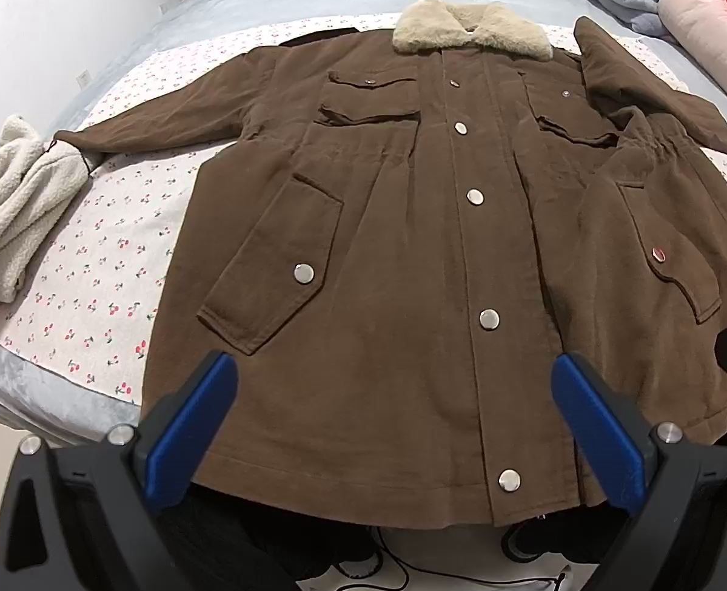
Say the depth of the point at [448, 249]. 28.5 centimetres
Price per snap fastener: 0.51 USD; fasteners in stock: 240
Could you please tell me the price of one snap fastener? Each snap fastener costs 0.51 USD.
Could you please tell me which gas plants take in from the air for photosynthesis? Plants take in carbon dioxide for photosynthesis.
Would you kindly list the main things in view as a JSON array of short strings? ["brown coat", "bed", "printed cloth", "cream fleecy fabric", "pink cushion-like item", "gripper fingers", "black cables", "wall"]
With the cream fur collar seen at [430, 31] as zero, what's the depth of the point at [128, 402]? -19.0 centimetres
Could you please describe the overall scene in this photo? A brown coat with a fluffy collar is laid out on a bed, over a white cloth with a small red print. Two dark gripper fingers with blue pads reach in from the bottom corners. Some cables and a person's dark-clothed legs or similar dark shapes can be seen below the bed's edge.
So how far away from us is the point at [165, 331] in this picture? 25.2 centimetres
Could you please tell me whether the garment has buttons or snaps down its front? Yes, it has shiny round ones.
